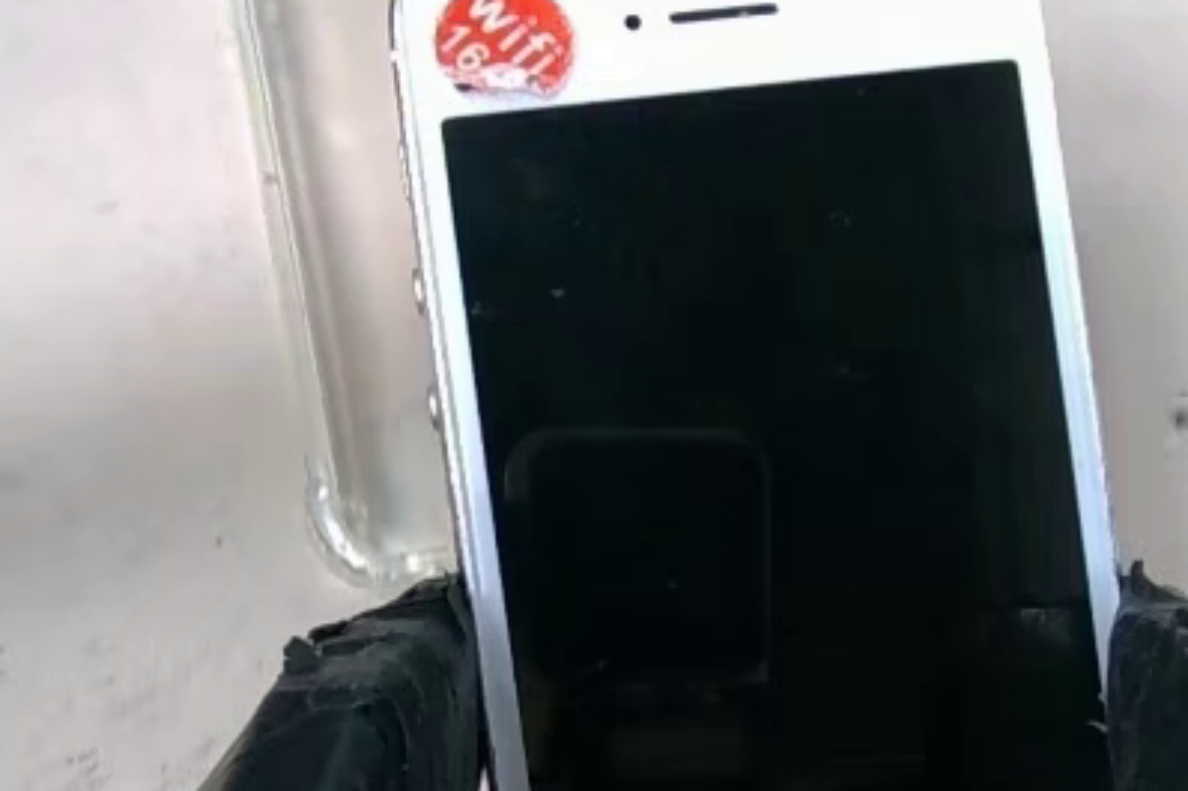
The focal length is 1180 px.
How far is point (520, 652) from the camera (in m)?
0.096
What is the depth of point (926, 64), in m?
0.102
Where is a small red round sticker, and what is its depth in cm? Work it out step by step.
Position in the image: (488, 31)
Endpoints: (434, 35), (571, 35)
Size in the image = 571 − 434 = 137 px
Real size ≈ 1.2 cm
Depth = focal length × real size ÷ size in the image = 1180 × 1.2 ÷ 137 = 10.3 cm
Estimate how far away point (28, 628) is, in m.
0.136
